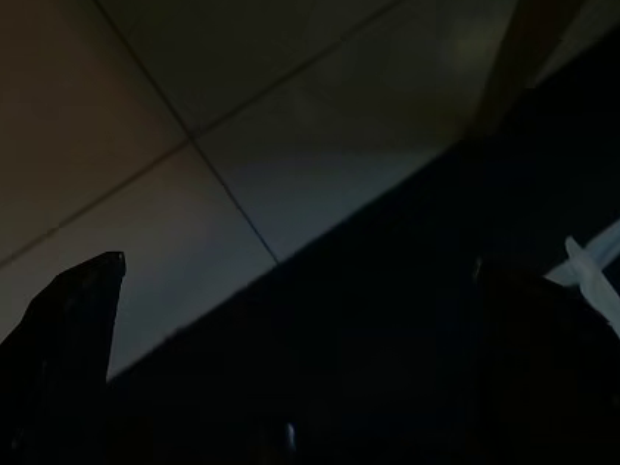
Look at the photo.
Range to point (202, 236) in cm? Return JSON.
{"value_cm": 64.3}
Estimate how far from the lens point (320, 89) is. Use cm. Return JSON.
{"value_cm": 68.0}
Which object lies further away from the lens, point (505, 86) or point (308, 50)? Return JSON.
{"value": "point (308, 50)"}
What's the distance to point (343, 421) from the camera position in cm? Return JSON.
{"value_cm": 63.3}
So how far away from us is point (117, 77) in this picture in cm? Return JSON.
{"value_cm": 65.5}
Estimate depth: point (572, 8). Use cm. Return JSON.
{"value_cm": 41.3}
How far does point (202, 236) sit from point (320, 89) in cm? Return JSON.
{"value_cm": 21.5}
